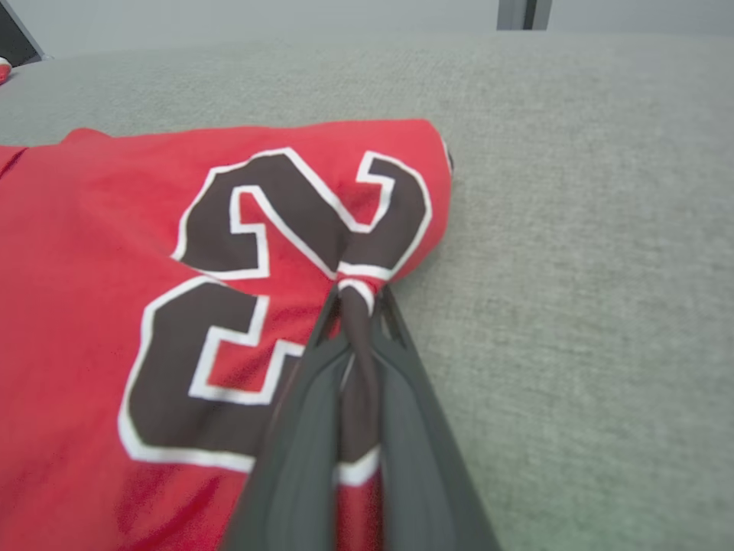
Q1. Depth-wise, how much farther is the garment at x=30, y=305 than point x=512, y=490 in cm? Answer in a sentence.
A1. Depth-wise, the garment at x=30, y=305 exceeds point x=512, y=490 by 3.9 centimeters.

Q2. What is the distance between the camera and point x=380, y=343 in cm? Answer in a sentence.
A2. The estimated depth of point x=380, y=343 from the camera is 8.0 centimeters.

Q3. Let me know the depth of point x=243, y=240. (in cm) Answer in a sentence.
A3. From where the picture was taken, point x=243, y=240 is about 11.1 centimeters away.

